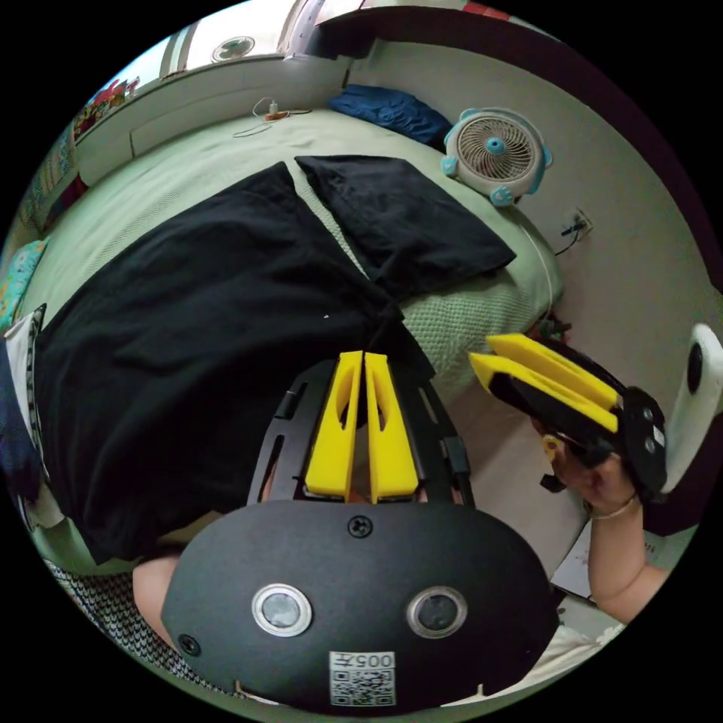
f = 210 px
Input: Please tell me the depth of pixel (431, 486) as seen from the camera. (in m)
Output: 0.062m
Input: Depth to pixel (495, 498), please. (in m)
Output: 0.855m
Input: What depth does the camera see pixel (331, 252) at? (in m)
Output: 0.214m
Input: Which has the larger depth value, pixel (373, 239) or pixel (469, 430)?
Output: Pixel (469, 430)
Input: Give me the depth of pixel (235, 358). (in m)
Output: 0.166m
